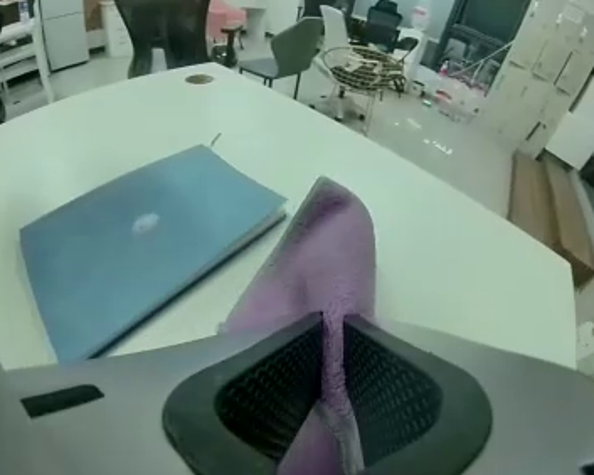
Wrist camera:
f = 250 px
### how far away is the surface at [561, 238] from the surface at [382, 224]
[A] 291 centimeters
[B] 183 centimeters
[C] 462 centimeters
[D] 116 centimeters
B

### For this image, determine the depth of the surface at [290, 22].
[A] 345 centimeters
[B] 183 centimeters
A

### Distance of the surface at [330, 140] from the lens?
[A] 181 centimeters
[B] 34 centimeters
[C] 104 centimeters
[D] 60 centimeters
B

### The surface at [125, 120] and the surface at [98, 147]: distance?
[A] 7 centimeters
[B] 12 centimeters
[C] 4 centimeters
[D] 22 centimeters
A

